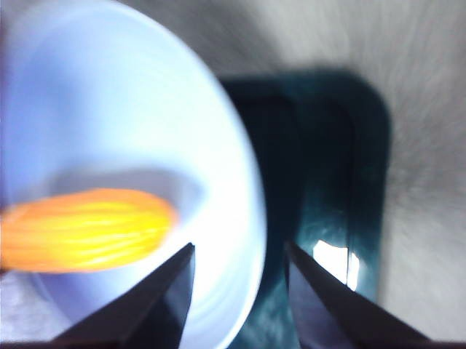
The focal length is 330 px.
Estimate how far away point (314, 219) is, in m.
0.152
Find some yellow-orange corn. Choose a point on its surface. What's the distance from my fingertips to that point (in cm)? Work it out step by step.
Where the fingertips would meet: at (241, 252), depth ≈ 12.3 cm
Yellow-orange corn: at (97, 229), depth ≈ 16.7 cm
Forward = object depth - fingertip depth = 16.7 - 12.3 = 4.4 cm
Right of the fingertips ≈ -7.2 cm
Down from the fingertips ≈ -0.1 cm
Straight-line distance = √(forward² + right² + down²) = √(4.4² + (-7.2)² + (-0.1)²) = 8.4 cm
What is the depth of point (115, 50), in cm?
18.0
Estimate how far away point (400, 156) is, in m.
0.133
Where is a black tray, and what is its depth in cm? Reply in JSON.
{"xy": [317, 127], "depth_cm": 14.6}
